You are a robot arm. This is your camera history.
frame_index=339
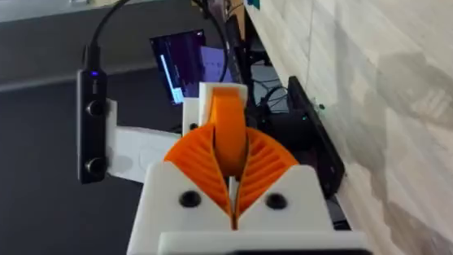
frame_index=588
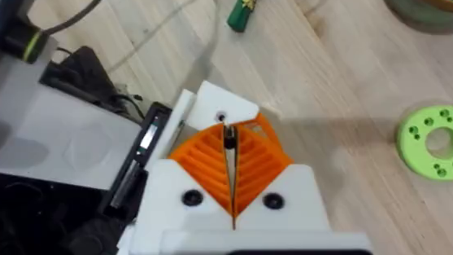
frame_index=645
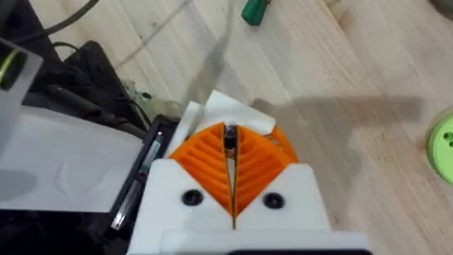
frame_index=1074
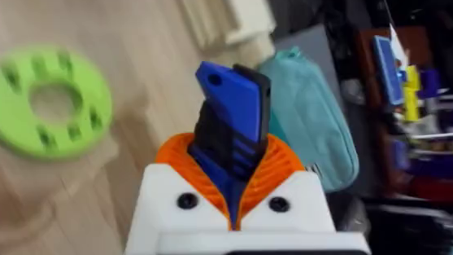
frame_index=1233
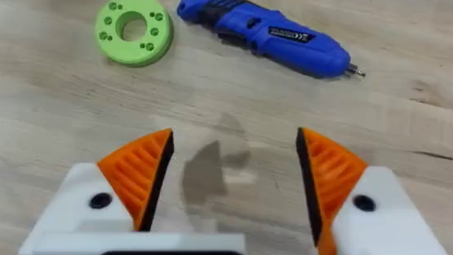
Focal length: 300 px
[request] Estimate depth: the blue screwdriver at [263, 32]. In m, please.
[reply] I'd estimate 0.323m.
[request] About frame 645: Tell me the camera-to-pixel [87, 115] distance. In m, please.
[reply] Around 0.248m.
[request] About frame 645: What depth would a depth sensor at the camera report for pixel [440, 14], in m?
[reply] It's about 0.326m away.
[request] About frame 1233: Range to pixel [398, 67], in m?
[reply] About 0.358m from the camera.
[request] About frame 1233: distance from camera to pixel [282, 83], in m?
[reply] About 0.358m.
